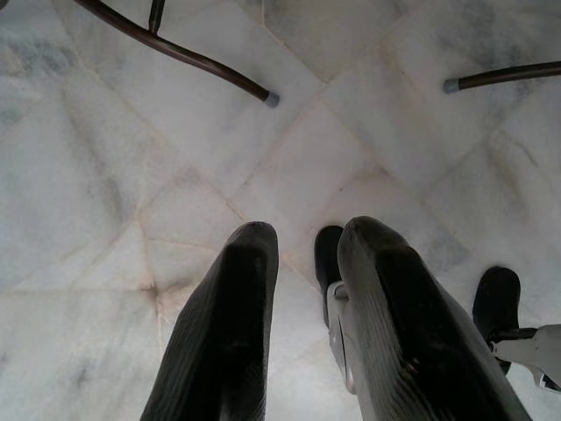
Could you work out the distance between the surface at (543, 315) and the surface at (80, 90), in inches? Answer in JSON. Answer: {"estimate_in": 39.1}
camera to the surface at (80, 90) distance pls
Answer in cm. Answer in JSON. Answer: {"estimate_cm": 71.3}
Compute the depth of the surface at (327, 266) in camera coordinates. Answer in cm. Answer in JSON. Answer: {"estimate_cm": 63.4}
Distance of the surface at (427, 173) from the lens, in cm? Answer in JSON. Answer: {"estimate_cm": 67.7}
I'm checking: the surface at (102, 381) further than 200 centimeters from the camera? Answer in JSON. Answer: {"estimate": false}
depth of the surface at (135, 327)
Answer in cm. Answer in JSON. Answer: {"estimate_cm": 69.3}
